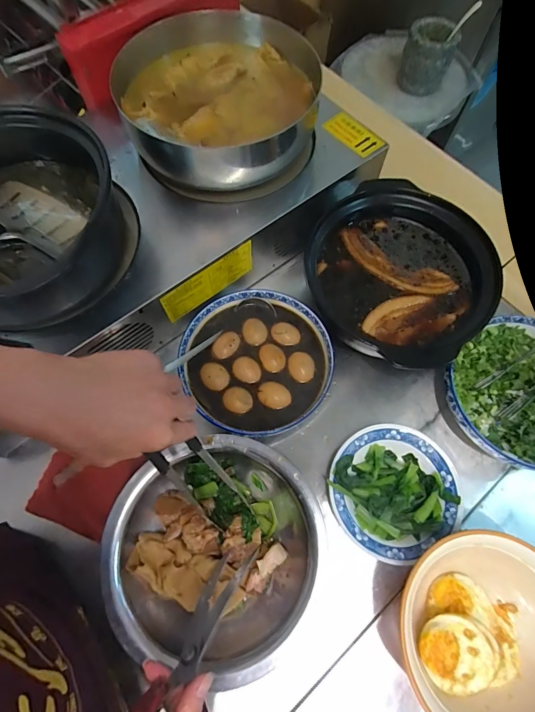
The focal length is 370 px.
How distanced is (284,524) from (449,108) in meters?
1.218

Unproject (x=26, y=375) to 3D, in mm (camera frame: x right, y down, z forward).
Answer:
(-154, 12, 235)

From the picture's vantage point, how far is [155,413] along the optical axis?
288 millimetres

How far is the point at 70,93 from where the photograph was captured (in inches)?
27.01

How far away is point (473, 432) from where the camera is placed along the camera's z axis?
1.620ft

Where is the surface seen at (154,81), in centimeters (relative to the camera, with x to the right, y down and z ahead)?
(-17.3, -42.0, 56.2)

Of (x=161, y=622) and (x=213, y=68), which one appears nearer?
(x=161, y=622)

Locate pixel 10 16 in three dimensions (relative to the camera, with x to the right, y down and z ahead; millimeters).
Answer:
(-523, -690, 746)

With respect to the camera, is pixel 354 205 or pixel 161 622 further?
pixel 354 205

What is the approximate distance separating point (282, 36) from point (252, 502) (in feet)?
2.258

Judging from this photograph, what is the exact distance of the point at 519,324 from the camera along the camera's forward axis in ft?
1.813

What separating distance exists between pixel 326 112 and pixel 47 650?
0.786m

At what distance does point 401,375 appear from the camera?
24.74 inches

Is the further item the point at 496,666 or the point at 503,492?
the point at 503,492

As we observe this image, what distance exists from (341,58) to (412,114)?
0.287 m

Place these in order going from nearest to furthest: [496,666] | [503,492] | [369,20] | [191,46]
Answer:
[496,666]
[503,492]
[191,46]
[369,20]

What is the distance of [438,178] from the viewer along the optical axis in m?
0.767

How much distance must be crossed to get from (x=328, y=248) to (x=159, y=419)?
0.430 metres

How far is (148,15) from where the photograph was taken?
562mm

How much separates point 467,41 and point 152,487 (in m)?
1.497

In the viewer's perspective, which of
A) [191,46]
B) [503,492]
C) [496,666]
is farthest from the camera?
[191,46]

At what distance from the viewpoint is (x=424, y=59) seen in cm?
97.0

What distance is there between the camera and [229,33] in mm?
577
